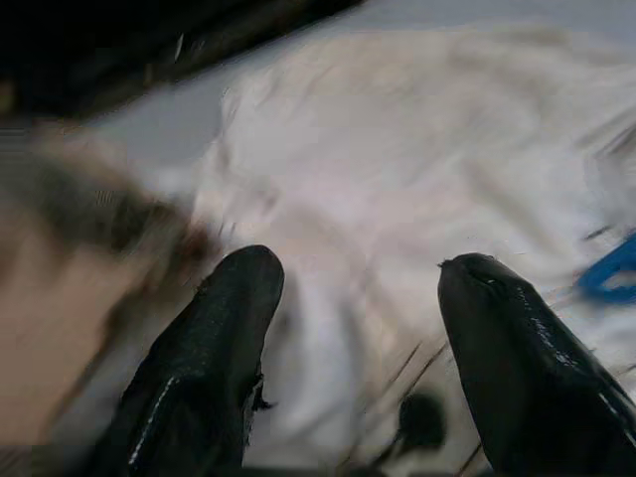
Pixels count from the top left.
1. Let me know how far beyond the point at (414,78) the point at (365,59) sits along the viewing direction. Use cm.
6.0 cm.
2. Judging by depth only, is the point at (589,67) nearer to the viewer than the point at (585,295)? Return a boolean.
False
3. Let me check the distance from the point at (608,159) to the point at (485,214). Use cm.
7.4 cm.
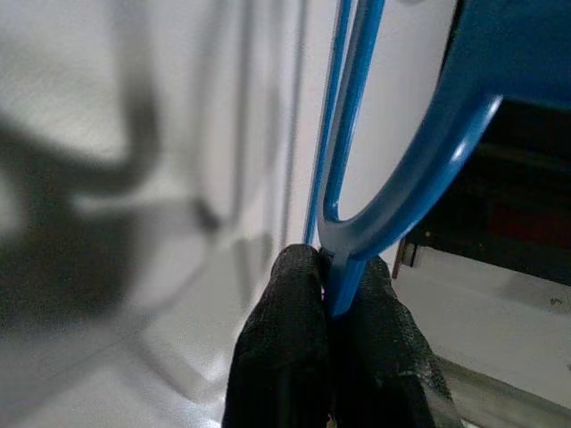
4. Let me check the distance from the point at (72,265) to the point at (65,316). Use cm.
1.1 cm.
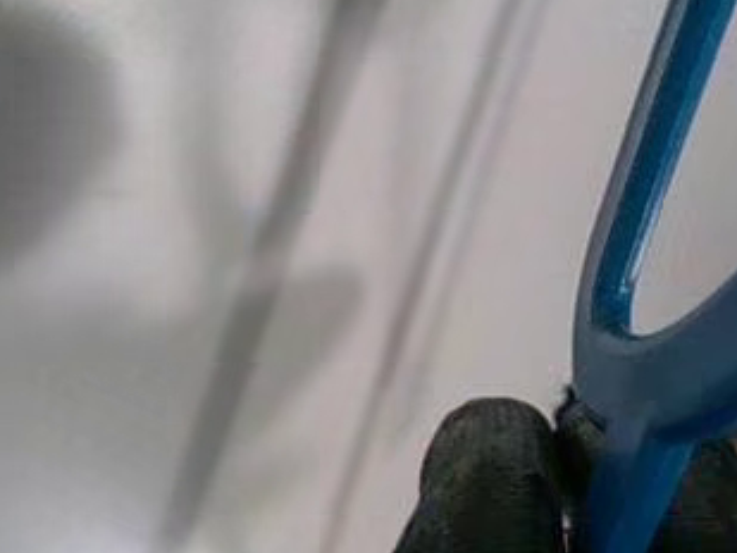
5. Let me check the distance from the point at (48,380) to the point at (626,477). Use cm.
6.8 cm.
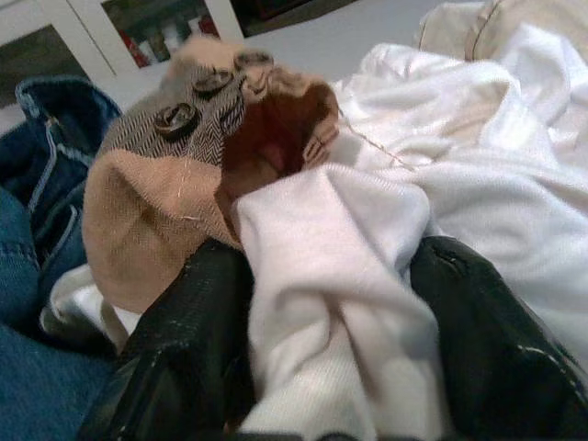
6. Let me check the distance from the point at (307,365) to the point at (466,155). Use cm.
8.4 cm.
